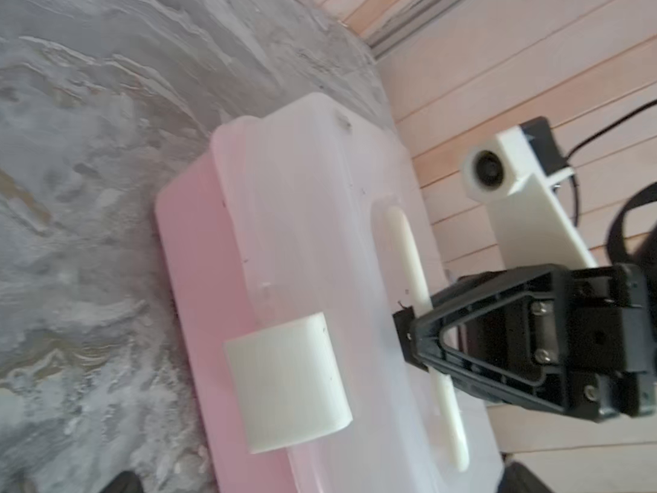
Input: Compute the norm of the vector from the spot at (x=146, y=190) to the spot at (x=203, y=137). In cm, please.
Output: 7.7
Input: What is the depth value of the spot at (x=98, y=478)? In cm, please.
Output: 19.3
Input: What depth would a depth sensor at the camera report for the spot at (x=493, y=70)? In cm, please.
Output: 69.5
